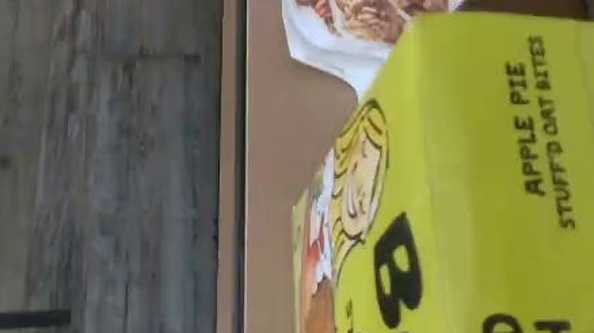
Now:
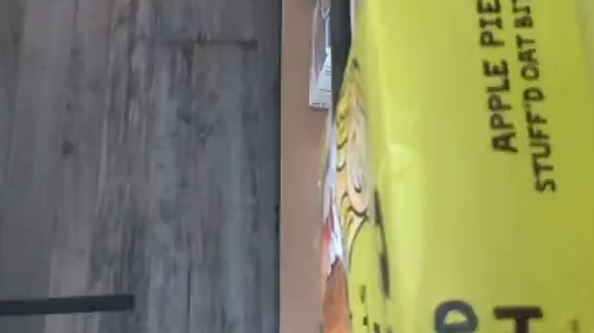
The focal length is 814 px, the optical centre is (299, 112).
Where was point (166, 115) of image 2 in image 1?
[106, 129]
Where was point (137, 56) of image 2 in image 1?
[78, 70]
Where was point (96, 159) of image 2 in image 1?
[34, 173]
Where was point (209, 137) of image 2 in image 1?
[149, 151]
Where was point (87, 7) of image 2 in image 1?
[27, 21]
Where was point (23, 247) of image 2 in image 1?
out of view
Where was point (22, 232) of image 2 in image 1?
out of view
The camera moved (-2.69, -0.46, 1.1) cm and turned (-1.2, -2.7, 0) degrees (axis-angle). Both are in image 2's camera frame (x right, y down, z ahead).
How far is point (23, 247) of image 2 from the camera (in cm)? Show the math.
Match in image 1: out of view, so can't triangulate
Depth by eye ~ 100.5 cm
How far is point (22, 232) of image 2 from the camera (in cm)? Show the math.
Match in image 1: out of view, so can't triangulate
Depth by eye ~ 101.1 cm
